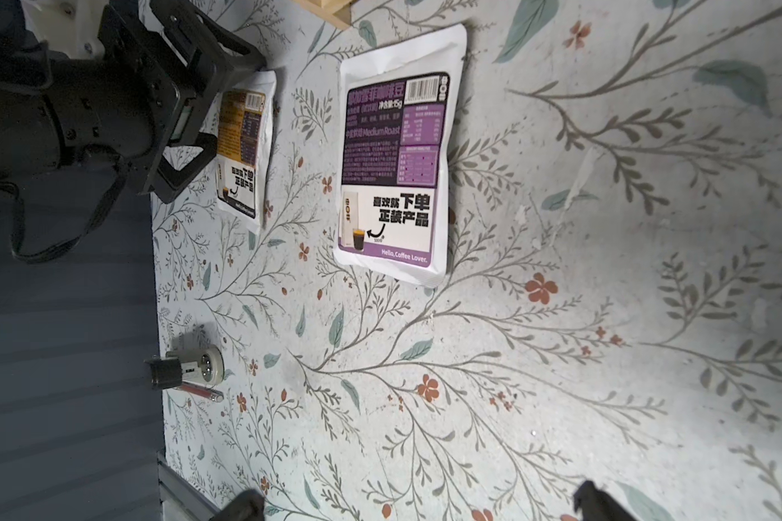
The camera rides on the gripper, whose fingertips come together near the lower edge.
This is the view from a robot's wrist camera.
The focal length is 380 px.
(1) what's the side-to-side gap from the fingers to the bag at [400, 81]
Measure in cm.
Solution: 1.7 cm to the left
(2) vertical distance from gripper axis to the bag at [400, 81] (tool frame)?
[A] 9.4 cm down
[B] 9.4 cm up
Solution: [B] 9.4 cm up
(3) Determine if the end effector, advanced 9 cm along its pointing direction, would still be short of the bag at [400, 81].
[A] No
[B] Yes
Solution: [B] Yes
